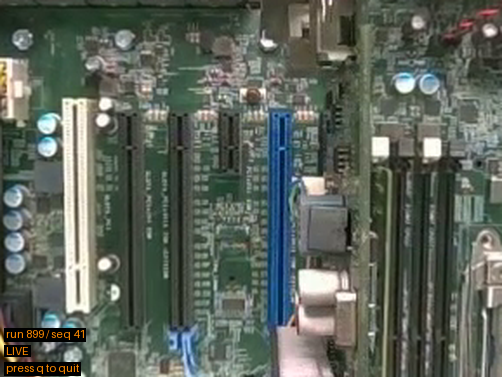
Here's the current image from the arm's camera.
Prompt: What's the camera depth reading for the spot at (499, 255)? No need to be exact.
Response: Estimated at 11 in.

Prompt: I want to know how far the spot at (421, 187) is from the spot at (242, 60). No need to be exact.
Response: approx 4 in

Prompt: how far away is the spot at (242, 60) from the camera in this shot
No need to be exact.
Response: Approximately 11 in.

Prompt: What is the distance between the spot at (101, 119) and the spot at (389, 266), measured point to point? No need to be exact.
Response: Close to 5 in.

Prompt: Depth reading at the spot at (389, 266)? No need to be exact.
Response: 11 in or so.

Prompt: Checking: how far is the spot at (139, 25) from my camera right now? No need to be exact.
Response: About 11 in from the camera.

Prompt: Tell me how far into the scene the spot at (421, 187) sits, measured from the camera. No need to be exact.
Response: The camera is 11 in from the spot at (421, 187).

